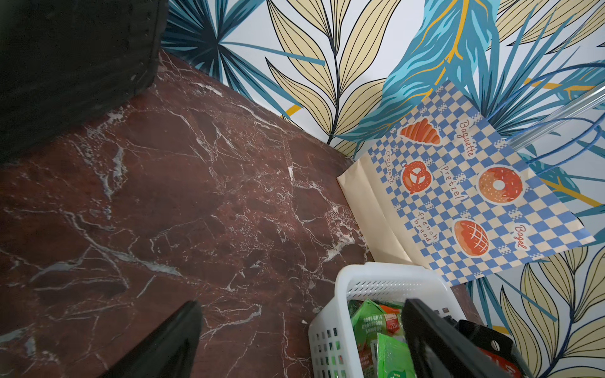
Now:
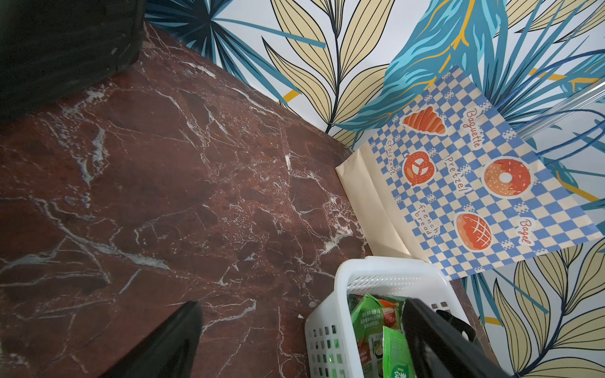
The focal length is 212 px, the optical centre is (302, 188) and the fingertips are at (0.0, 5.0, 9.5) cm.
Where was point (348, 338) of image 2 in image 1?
[348, 339]
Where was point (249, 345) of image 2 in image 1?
[255, 348]
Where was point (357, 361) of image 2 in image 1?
[357, 362]
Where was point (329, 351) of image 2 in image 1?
[331, 353]
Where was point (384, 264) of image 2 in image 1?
[384, 269]
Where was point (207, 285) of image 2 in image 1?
[216, 290]
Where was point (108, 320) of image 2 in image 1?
[127, 322]
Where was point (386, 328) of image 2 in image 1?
[382, 334]
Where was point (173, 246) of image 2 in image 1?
[184, 254]
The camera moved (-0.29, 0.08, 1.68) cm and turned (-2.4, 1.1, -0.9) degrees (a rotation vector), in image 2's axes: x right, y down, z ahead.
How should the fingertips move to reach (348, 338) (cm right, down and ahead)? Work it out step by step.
Same point in image 1: (348, 339)
Lens distortion: small
With the camera's turn undone = (348, 339) rotated by (2.4, -1.1, 0.9) degrees = (340, 326)
Parallax in y = 326 − 338 = -12 px
Pixels from centre = 326 − 188 = 138 px
Depth = (focal length × move down − pixels from centre × move ahead) / parallax = (212 × 0.08 − 138 × 1.68) / (-12) = (16.96 − 231.84) / (-12) = -214.88 / (-12) = 17.9 cm
Right of the camera ≈ 3.9 cm
Down from the camera ≈ 11.9 cm
From the fingertips = (right, down, depth) − fingertips = (3.9, 11.9, 17.9) − (0.0, 5.0, 9.5) = (3.9, 6.9, 8.4) cm
Between the fingers? no
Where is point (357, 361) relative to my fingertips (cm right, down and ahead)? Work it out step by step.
Same point in image 1: (357, 362)
Lens distortion: small, but non-square pixels can throw off triangulation
Estimated depth ≈ 16.5 cm
Right of the camera ≈ 4.3 cm
Down from the camera ≈ 12.7 cm
From the fingertips = (right, down, depth) − fingertips = (4.3, 12.7, 16.5) − (0.0, 5.0, 9.5) = (4.3, 7.7, 7.0) cm
Between the fingers? no
